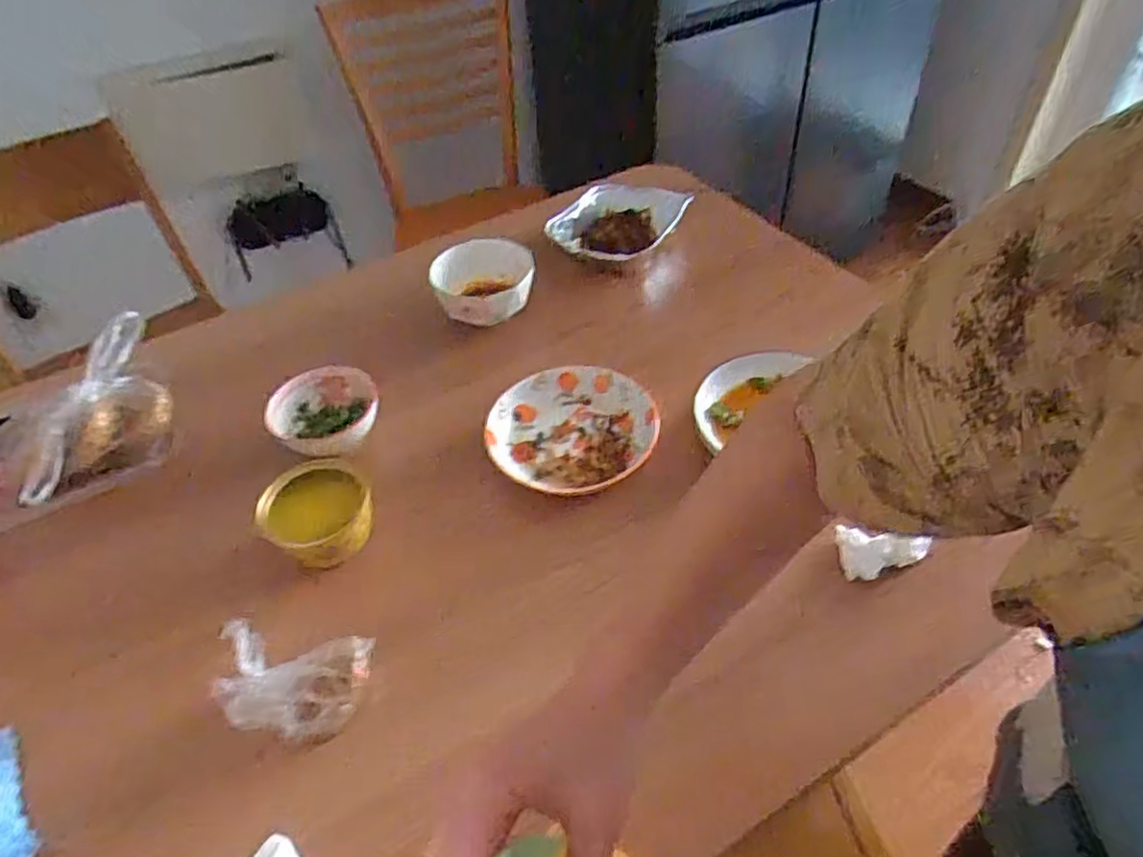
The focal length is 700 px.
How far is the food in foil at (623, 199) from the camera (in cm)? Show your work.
Opposite edges: (543, 230), (693, 199)
Real size ≈ 19.9 cm
Size in the image = √((693 - 543)² + (230 - 199)²) = 153 px
Depth = focal length · real size / size in the image = 700 · 19.9 / 153 = 91.0 cm
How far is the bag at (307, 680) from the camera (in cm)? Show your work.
Opposite edges: (213, 683), (359, 704)
Real size ≈ 12.4 cm
Size in the image = √((359 - 213)² + (704 - 683)²) = 148 px
Depth = focal length · real size / size in the image = 700 · 12.4 / 148 = 58.6 cm
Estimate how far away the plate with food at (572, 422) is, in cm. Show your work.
Opposite edges: (483, 430), (660, 430)
Real size ≈ 19.0 cm
Size in the image = 660 - 483 = 177 px
Depth = focal length · real size / size in the image = 700 · 19.0 / 177 = 75.1 cm
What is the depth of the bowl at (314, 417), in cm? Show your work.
Opposite edges: (264, 411), (378, 411)
Real size ≈ 12.6 cm
Size in the image = 378 - 264 = 114 px
Depth = focal length · real size / size in the image = 700 · 12.6 / 114 = 77.4 cm
